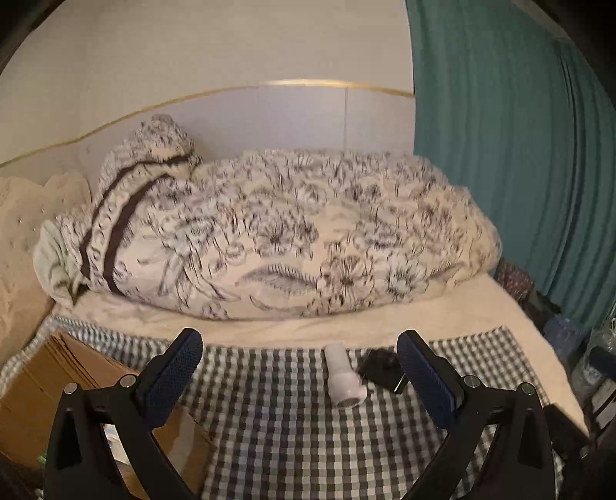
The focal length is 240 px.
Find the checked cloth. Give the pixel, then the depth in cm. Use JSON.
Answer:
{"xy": [293, 431], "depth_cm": 24.8}

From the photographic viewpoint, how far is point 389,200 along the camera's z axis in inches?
20.86

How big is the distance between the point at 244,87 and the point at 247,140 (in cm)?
27.0

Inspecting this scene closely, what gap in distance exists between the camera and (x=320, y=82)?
82.8 centimetres

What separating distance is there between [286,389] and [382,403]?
138mm

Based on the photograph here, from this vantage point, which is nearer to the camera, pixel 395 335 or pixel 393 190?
pixel 395 335

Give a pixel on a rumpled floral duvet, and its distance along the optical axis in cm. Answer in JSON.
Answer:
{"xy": [277, 235], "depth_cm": 41.5}

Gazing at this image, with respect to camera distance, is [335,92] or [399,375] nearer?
[399,375]

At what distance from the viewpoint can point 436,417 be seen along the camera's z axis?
0.063 metres

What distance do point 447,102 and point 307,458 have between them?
1.426 metres

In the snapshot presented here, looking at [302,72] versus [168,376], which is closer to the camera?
[168,376]

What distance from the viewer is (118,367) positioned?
0.154 metres

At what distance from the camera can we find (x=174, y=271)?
1.232ft

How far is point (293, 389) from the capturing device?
0.306 metres

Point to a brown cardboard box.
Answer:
(58, 389)

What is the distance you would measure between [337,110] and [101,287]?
42.46 inches

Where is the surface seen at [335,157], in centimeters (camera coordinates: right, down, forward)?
(10.3, -30.0, 61.5)

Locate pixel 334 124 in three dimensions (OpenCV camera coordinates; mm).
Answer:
(161, -627, 923)

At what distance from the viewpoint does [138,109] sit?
0.872m

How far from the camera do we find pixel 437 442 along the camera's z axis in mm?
203
